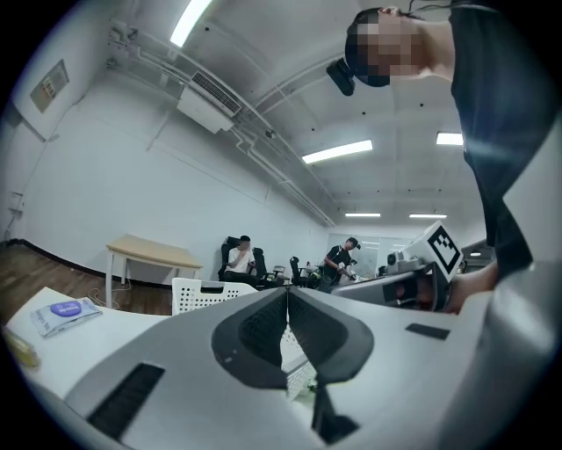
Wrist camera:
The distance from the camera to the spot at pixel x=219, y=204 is 241 centimetres.
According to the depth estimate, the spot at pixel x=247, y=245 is 236 centimetres from the camera.
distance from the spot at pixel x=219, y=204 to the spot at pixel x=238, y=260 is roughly 114 centimetres
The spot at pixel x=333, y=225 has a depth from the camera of 563 centimetres.
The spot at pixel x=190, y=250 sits 202 centimetres from the camera.
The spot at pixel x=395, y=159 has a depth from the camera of 244 centimetres.
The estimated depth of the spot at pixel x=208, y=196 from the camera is 224 centimetres.
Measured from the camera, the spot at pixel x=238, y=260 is 225 centimetres away.
